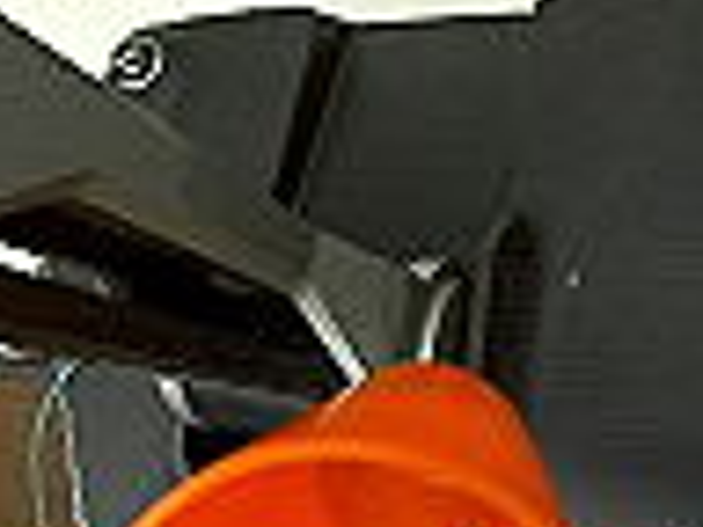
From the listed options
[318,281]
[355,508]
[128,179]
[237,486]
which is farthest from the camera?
[318,281]

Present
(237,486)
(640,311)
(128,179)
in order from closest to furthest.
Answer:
(237,486), (128,179), (640,311)

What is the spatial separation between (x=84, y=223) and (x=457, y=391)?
5.78 inches

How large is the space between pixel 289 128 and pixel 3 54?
394 millimetres

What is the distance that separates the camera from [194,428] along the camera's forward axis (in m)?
0.486

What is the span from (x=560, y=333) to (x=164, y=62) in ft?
1.459

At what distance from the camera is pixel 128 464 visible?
1.736 feet

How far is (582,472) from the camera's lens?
1.204 feet

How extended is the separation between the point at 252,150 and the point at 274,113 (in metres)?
0.036

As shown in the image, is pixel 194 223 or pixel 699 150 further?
pixel 699 150

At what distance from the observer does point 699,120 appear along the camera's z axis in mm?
405

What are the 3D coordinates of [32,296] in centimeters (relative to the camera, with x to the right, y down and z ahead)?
(-9.7, 1.0, 22.2)

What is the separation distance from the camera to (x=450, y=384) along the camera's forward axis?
0.538 ft

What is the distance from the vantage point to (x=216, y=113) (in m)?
0.602

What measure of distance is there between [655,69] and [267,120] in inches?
12.20

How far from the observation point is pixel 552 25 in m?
0.472

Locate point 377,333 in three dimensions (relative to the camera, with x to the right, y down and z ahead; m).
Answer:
(0.014, 0.035, 0.332)

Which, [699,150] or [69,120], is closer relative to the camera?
[69,120]

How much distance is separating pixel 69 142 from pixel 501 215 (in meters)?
0.287

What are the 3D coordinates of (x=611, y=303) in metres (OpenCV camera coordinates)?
(0.161, 0.025, 0.391)

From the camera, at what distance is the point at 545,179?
1.425 feet

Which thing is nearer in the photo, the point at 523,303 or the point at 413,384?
the point at 413,384

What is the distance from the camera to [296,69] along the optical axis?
57.8 centimetres
